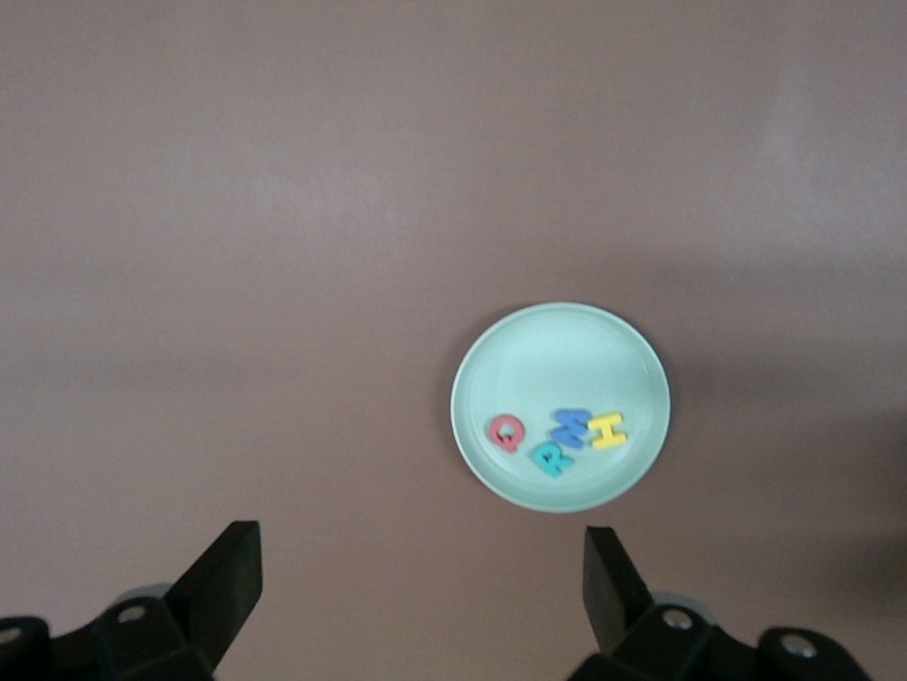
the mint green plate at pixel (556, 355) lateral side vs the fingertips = Right.
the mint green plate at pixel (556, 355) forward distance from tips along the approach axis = 35.5 centimetres.
